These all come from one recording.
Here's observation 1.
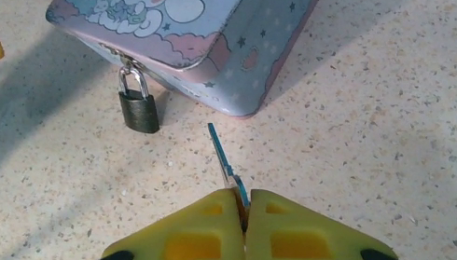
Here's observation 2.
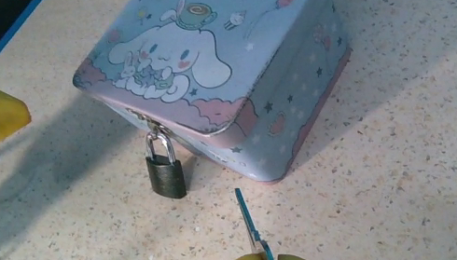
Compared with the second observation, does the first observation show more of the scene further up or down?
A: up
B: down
B
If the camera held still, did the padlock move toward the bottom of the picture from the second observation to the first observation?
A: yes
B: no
B
